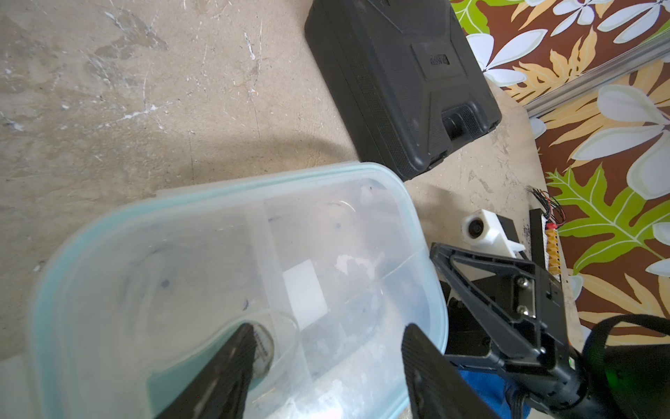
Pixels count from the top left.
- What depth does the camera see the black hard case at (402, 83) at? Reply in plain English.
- 21.6 cm, roughly.
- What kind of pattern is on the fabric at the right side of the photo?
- Large flowers and leaves
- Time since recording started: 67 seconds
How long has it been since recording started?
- 67 seconds
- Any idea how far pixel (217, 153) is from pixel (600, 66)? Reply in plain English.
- About 84.3 cm.
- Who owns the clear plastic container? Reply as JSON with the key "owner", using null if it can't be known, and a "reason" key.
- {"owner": null, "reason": "The photo doesn't show who owns the container."}
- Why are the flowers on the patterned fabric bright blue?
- The flowers on the fabric are white, not bright blue.
